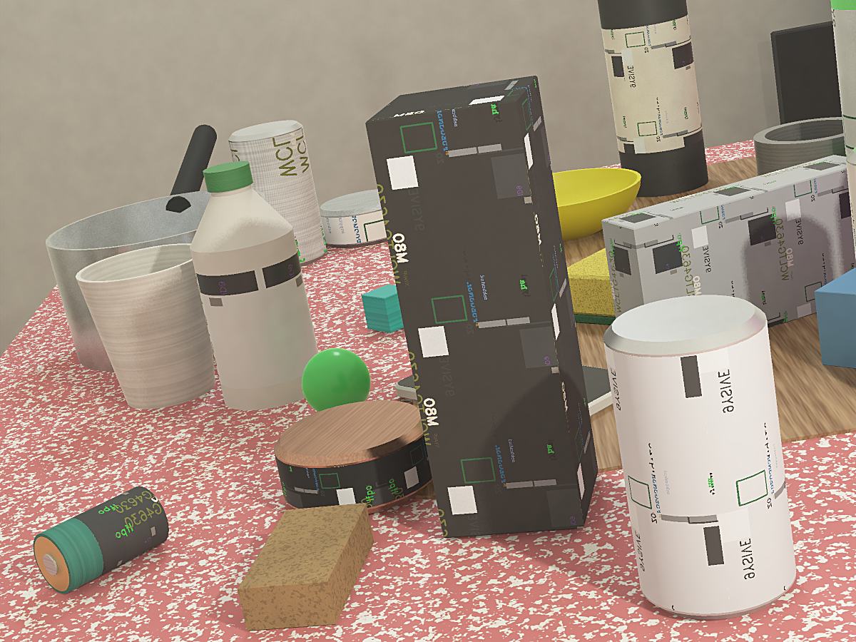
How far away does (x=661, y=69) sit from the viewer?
1316 millimetres

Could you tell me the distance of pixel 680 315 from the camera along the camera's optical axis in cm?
62.3

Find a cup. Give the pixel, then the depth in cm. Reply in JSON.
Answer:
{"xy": [152, 324], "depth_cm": 100.2}

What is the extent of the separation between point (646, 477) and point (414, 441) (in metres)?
0.20

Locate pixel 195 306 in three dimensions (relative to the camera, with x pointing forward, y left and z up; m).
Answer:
(1.018, 0.155, 0.010)

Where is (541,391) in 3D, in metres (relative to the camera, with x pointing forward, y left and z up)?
(0.709, -0.053, -0.033)

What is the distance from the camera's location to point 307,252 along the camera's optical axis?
1338 mm

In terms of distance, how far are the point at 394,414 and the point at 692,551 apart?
0.24m

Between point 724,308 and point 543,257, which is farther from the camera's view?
point 543,257

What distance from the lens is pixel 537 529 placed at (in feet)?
2.40

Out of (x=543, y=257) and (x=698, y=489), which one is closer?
(x=698, y=489)

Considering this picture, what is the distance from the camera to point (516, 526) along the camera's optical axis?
0.73 m

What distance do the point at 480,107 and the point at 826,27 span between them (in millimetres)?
2892

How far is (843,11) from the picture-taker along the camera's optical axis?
1.15 metres

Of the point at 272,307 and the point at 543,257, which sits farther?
the point at 272,307

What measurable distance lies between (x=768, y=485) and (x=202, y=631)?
26.6 centimetres

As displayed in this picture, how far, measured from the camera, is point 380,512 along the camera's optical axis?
794mm

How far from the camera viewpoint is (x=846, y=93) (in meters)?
1.17
